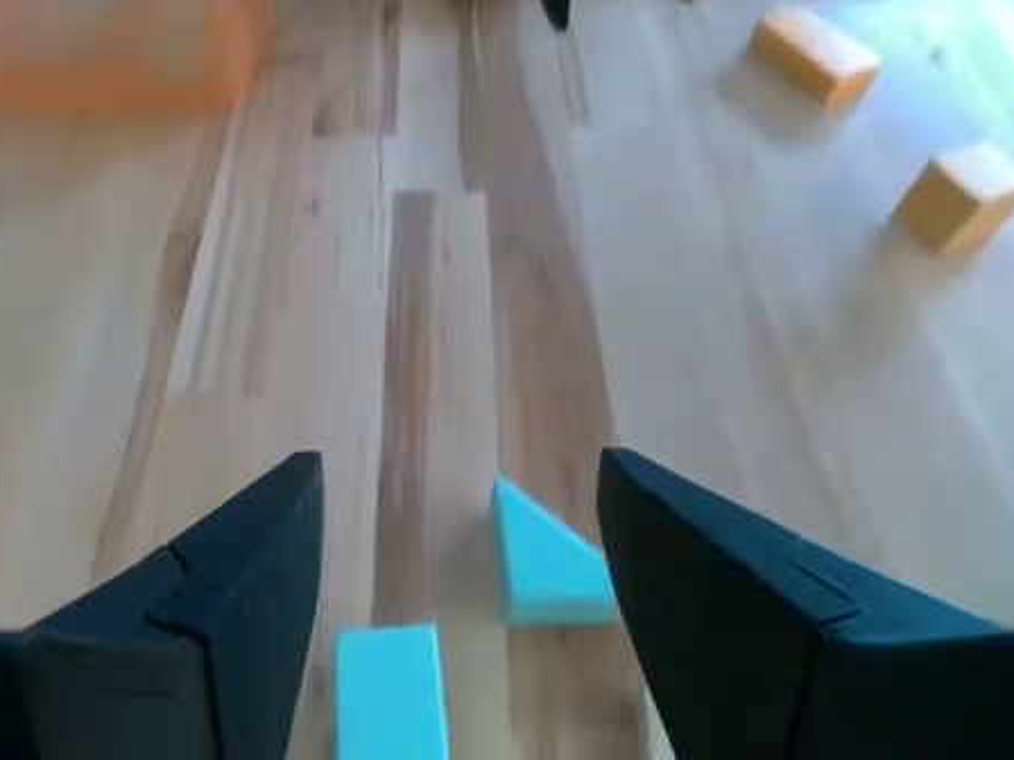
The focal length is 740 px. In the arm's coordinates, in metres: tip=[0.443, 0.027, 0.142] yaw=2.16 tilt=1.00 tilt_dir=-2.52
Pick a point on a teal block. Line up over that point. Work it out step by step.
Teal block: pixel (390, 688)
Spot straight below the gripper: (452, 698)
Gap right in the picture ≈ -0.017 m
Gap up in the picture ≈ -0.004 m
Picture right, in the arm's axes = (cos(yaw), sin(yaw)) = (cos(2.16), sin(2.16)) = (-0.556, 0.831)
Picture up, in the arm's axes = (-sin(yaw), cos(yaw)) = (-0.831, -0.556)
Move = gap right · picture right + gap up · picture up = -0.017 · (-0.556, 0.831) + (-0.004) · (-0.831, -0.556) = (0.013, -0.012) m
New position = tip + move = (0.443, 0.027) + (0.013, -0.012) = (0.456, 0.015) m
Distance to move = √(0.013² + (-0.012)²) = 0.018 m
Already lined up (within 0.02 m)? 0.018 < 0.02, so yes
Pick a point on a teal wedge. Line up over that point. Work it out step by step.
Teal wedge: pixel (548, 557)
Spot straight below the gripper: (452, 698)
Gap right in the picture ≈ 0.031 m
Gap up in the picture ≈ 0.034 m
Picture right, in the arm's axes = (cos(yaw), sin(yaw)) = (cos(2.16), sin(2.16)) = (-0.556, 0.831)
Picture up, in the arm's axes = (-sin(yaw), cos(yaw)) = (-0.831, -0.556)
Move = gap right · picture right + gap up · picture up = 0.031 · (-0.556, 0.831) + 0.034 · (-0.831, -0.556) = (-0.045, 0.007) m
New position = tip + move = (0.443, 0.027) + (-0.045, 0.007) = (0.398, 0.034) m
Distance to move = √((-0.045)² + 0.007²) = 0.046 m
Already lined up (within 0.02 m)? 0.046 ≥ 0.02, so no
